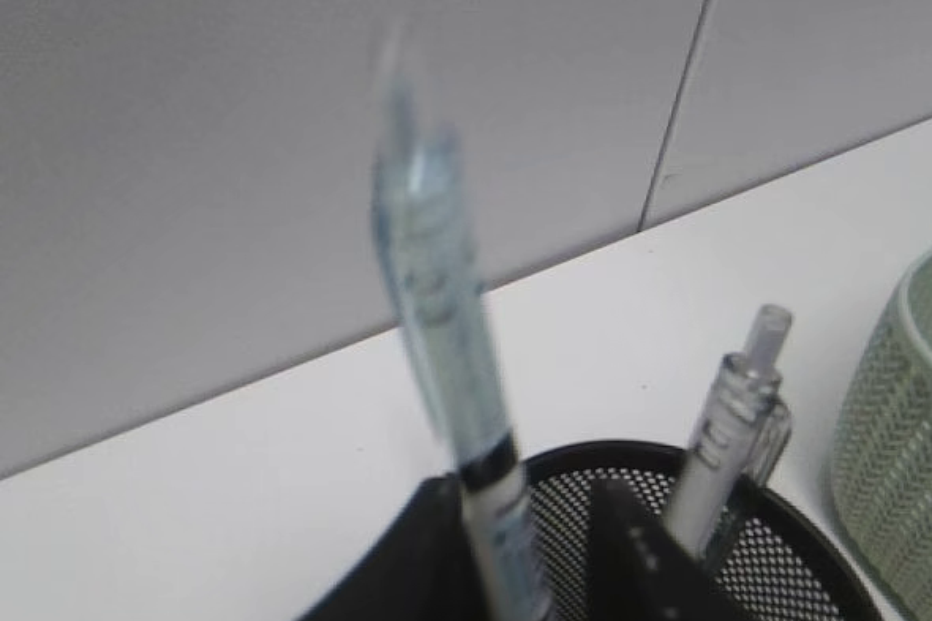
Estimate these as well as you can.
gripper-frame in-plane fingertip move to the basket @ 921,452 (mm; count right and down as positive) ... (105, 28)
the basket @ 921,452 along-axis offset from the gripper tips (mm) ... 80
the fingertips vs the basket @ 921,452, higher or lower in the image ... lower
